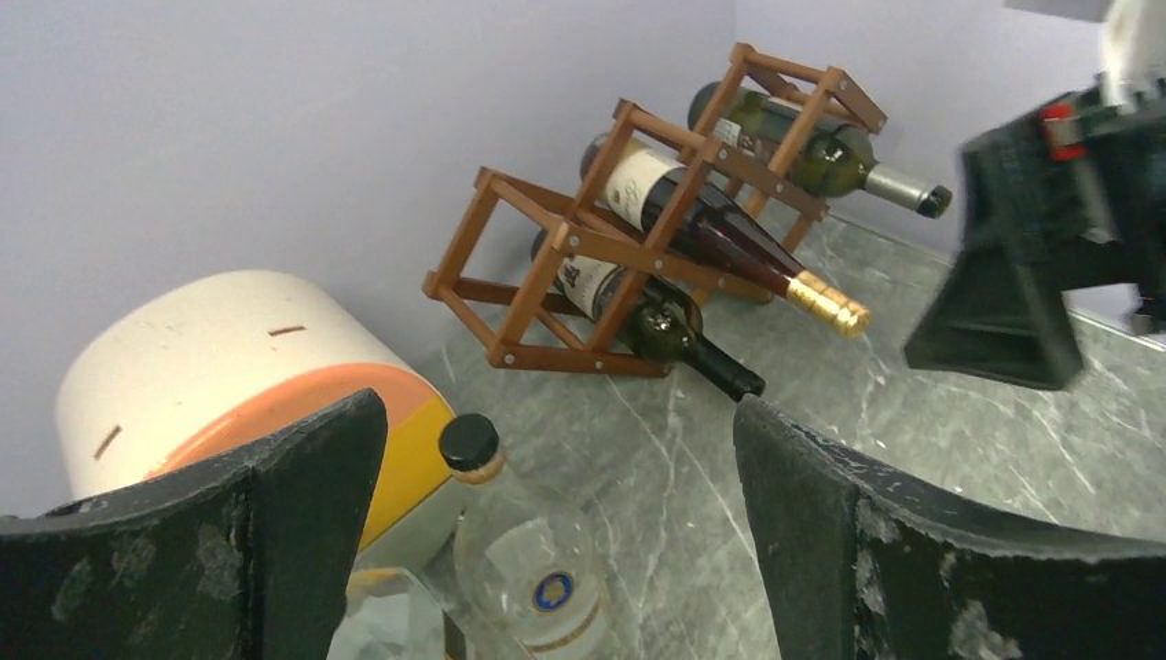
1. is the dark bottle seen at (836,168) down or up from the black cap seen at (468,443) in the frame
up
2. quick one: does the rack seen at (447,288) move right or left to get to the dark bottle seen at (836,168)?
right
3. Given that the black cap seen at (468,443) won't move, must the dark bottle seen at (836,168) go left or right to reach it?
left
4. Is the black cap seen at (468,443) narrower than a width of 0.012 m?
nope
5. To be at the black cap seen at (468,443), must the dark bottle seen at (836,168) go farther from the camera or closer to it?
closer
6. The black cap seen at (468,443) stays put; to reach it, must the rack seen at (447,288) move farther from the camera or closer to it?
closer
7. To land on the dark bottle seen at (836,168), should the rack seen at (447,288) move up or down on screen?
up
